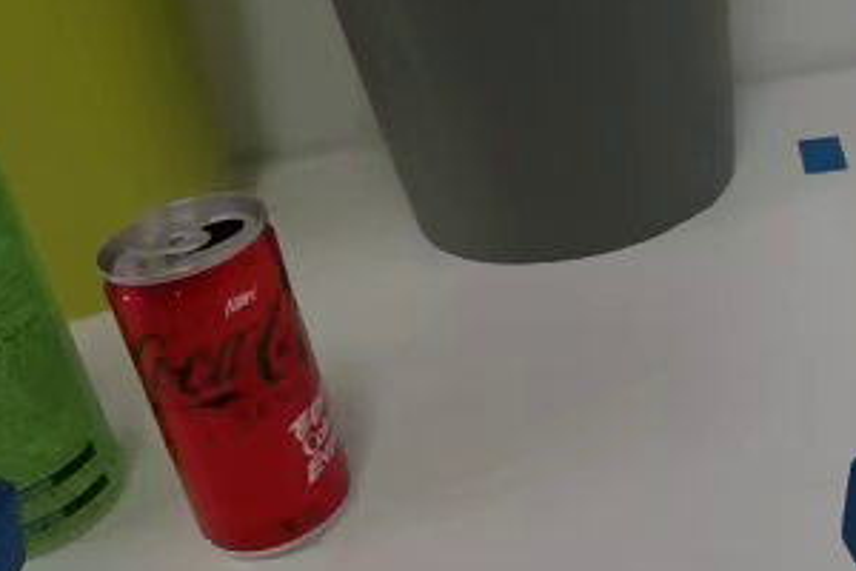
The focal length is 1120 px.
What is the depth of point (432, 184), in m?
0.499
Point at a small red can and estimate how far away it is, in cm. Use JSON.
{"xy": [212, 324], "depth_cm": 31.8}
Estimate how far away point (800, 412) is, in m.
0.358
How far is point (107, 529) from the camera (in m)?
0.382
